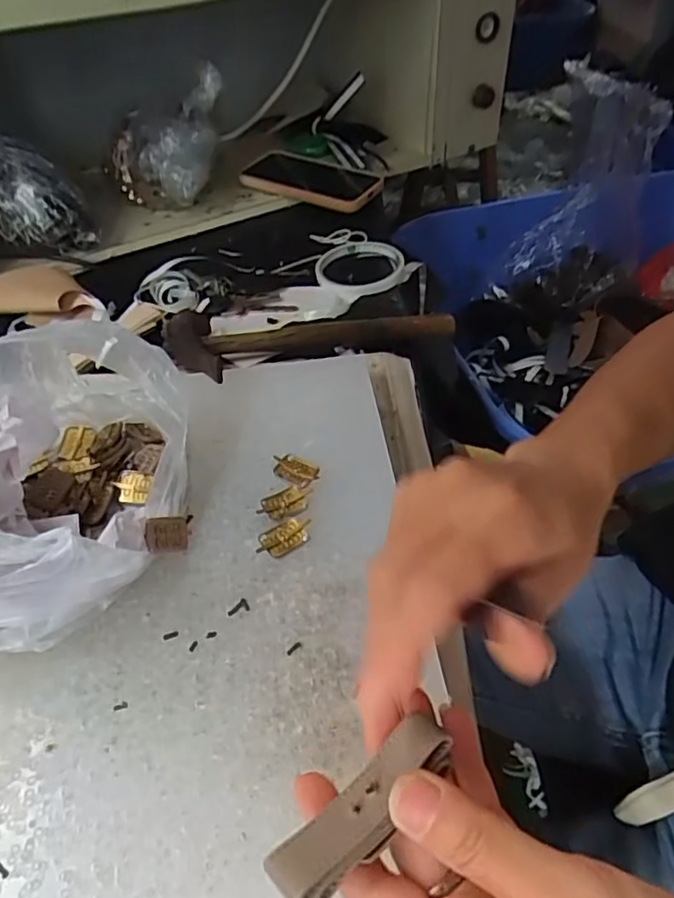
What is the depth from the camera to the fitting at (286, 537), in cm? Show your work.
Edges: (256, 552), (309, 522)
True size across the view ≈ 3.3 cm
Size in pixels = √((309 − 256)² + (552 − 522)²) = 61 px
Focal length ≈ 610 px
Depth = focal length × true size / size in pixels = 610 × 3.3 / 61 = 33.0 cm
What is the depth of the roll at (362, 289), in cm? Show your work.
Edges: (316, 280), (404, 258)
True size across the view ≈ 8.9 cm
Size in pixels = √((404 − 316)² + (280 − 258)²) = 91 px
Depth = focal length × true size / size in pixels = 610 × 8.9 / 91 = 59.7 cm
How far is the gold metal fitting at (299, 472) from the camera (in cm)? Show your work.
Edges: (275, 463), (319, 478)
True size across the view ≈ 2.8 cm
Size in pixels = √((319 − 275)² + (478 − 463)²) = 46 px
Depth = focal length × true size / size in pixels = 610 × 2.8 / 46 = 37.1 cm
